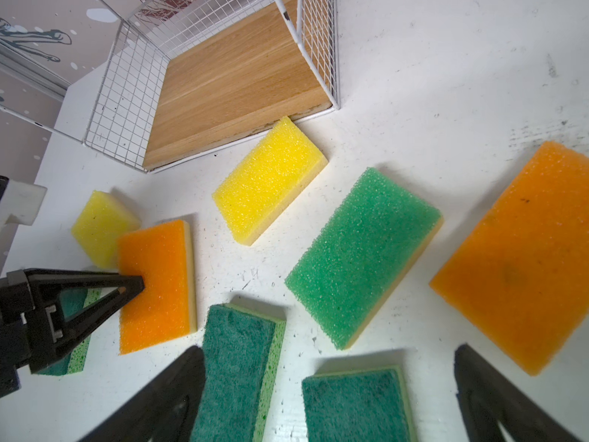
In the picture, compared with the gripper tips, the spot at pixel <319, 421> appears lower.
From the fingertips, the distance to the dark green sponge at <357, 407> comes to 9.7 cm.
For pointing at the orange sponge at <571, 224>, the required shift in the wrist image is up.
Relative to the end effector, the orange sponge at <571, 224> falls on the right.
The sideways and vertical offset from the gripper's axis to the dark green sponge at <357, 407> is 1.9 cm to the right and 9.0 cm down.
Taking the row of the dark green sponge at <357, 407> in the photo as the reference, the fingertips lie above it.
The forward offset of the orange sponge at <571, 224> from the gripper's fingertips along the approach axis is 6.3 cm.
